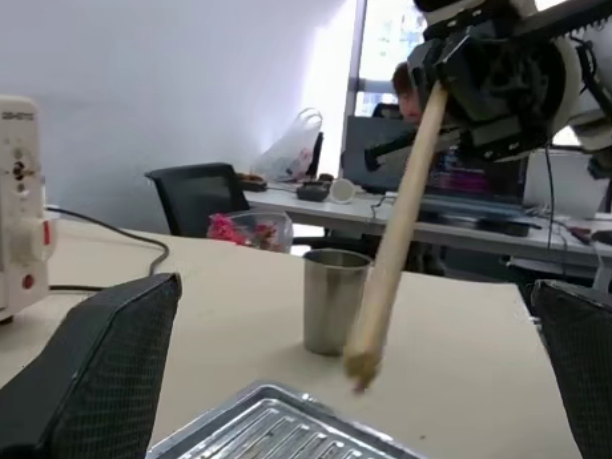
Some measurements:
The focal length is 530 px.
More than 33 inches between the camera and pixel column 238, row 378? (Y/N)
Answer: N
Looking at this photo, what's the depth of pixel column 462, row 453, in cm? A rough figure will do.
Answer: Its depth is about 34 centimetres.
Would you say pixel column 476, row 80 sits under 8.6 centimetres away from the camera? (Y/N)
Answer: N
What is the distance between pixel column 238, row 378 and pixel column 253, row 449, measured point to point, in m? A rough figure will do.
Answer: Somewhere around 0.10 metres.
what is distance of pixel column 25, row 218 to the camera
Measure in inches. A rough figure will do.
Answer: Estimated at 18 inches.
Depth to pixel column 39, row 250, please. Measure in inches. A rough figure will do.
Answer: Roughly 18 inches.
